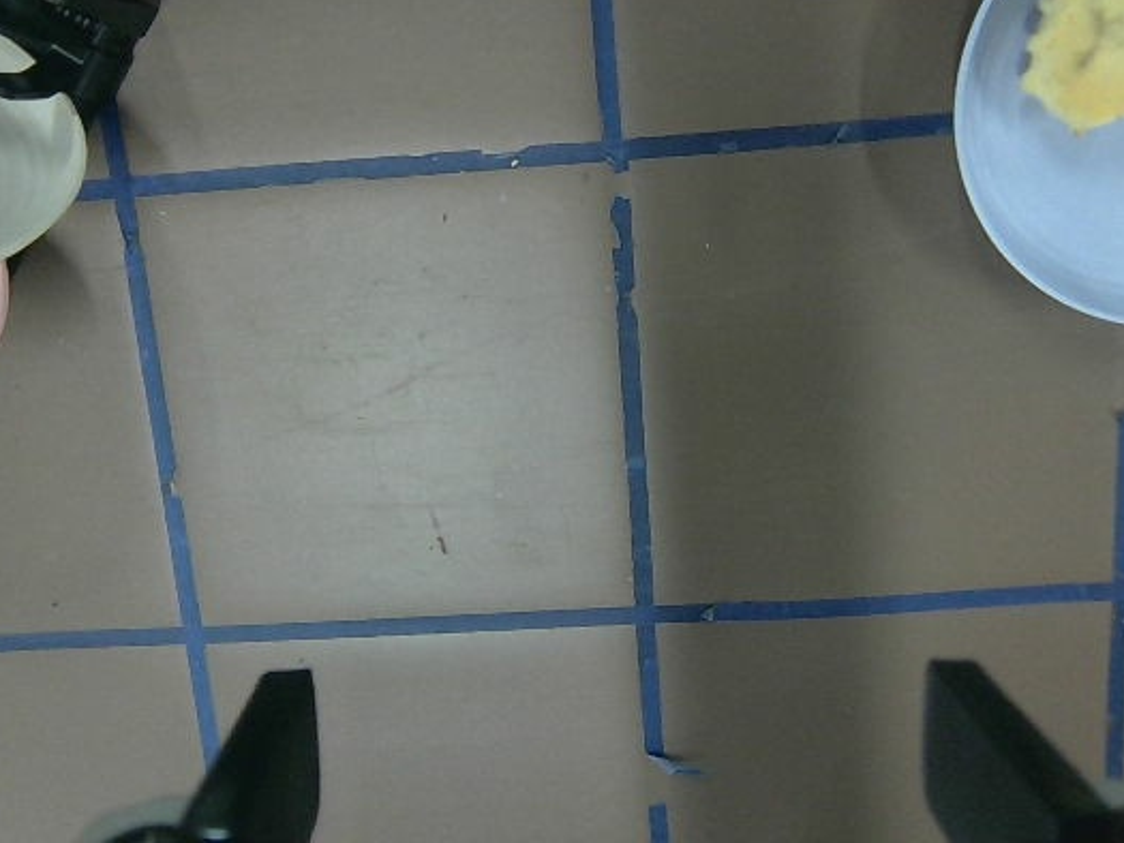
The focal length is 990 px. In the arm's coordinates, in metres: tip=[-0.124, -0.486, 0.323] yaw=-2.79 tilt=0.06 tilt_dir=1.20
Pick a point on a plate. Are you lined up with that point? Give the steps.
Plate: at (1101, 212)
Where the gripper would land: (592, 341)
Error right in the picture ≈ 0.236 m
Error up in the picture ≈ 0.060 m
Picture right, in the arm's axes = (cos(yaw), sin(yaw)) = (cos(-2.79), sin(-2.79)) = (-0.939, -0.344)
Picture up, in the arm's axes = (-sin(yaw), cos(yaw)) = (0.344, -0.939)
Move = error right × picture right + error up × picture up = 0.236 × (-0.939, -0.344) + 0.060 × (0.344, -0.939) = (-0.201, -0.138) m
New position = tip + move = (-0.124, -0.486) + (-0.201, -0.138) = (-0.325, -0.624) m
Distance to move = √((-0.201)² + (-0.138)²) = 0.244 m
Lined up (within 0.02 m)? 0.244 ≥ 0.02, so no
